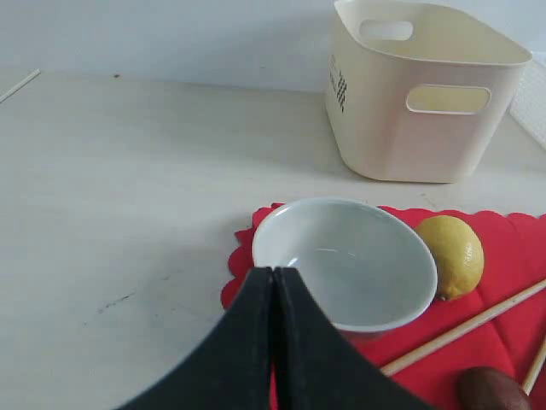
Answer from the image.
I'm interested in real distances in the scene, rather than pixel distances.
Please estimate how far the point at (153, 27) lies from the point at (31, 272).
Approximately 401 millimeters
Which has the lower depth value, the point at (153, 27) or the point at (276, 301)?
The point at (276, 301)
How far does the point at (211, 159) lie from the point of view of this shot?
Approximately 474 millimeters
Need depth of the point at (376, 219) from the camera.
Approximately 324 millimeters
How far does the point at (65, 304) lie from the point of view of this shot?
Approximately 304 millimeters
